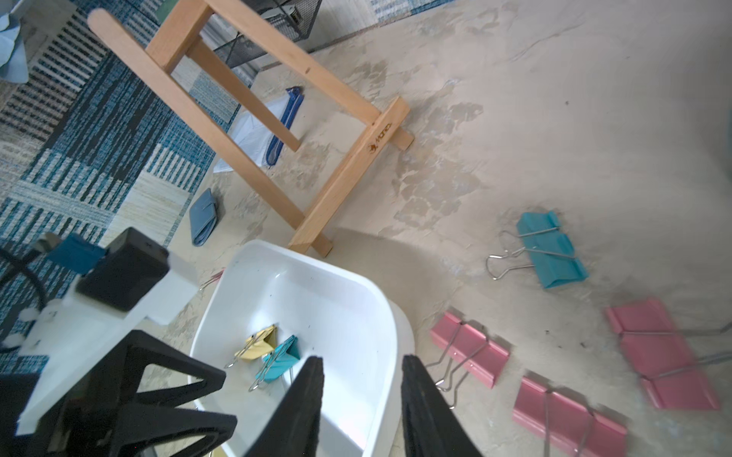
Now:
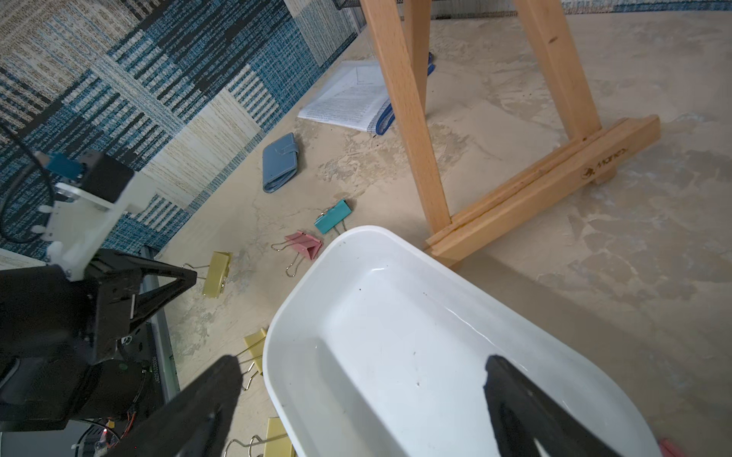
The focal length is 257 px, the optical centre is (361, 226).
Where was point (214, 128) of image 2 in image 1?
[144, 208]
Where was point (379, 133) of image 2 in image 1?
[271, 164]
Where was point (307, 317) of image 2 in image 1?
[226, 332]
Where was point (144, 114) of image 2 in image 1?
[72, 218]
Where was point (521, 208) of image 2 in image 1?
[337, 189]
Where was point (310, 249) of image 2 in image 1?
hidden
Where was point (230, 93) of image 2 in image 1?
[149, 173]
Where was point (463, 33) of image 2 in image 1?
[319, 62]
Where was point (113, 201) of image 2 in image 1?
moved
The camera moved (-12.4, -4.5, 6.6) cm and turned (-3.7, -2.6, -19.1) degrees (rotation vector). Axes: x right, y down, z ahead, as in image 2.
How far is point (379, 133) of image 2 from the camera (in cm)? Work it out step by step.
Same point in image 1: (271, 164)
Lens distortion: small
Without the rotation = (271, 164) rotated by (3.7, 2.6, 19.1) degrees = (310, 123)
Disparity in x = 310 − 379 = -69 px
Pixels from centre = 310 − 361 = -51 px
Depth = (focal length × move right − pixels from centre × move ahead) / disparity = (257 × (-12.4) − (-51) × 6.6) / (-69) = (-3186.8 − (-336.6)) / (-69) = -2850.2 / (-69) = 41.3 cm
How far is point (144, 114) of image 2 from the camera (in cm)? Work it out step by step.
Same point in image 1: (72, 218)
Lens distortion: small, but non-square pixels can throw off triangulation
Estimated depth ≈ 49.2 cm
